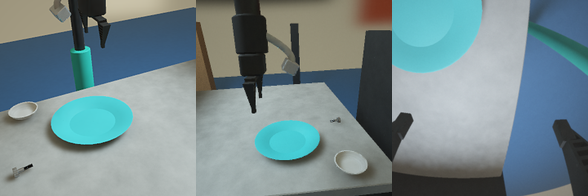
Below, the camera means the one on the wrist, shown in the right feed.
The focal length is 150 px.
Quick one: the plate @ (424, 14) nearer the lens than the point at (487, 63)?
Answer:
yep
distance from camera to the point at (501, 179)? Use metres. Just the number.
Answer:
0.530
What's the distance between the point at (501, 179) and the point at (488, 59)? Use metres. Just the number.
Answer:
0.485
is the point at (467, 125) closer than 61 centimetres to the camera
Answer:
yep
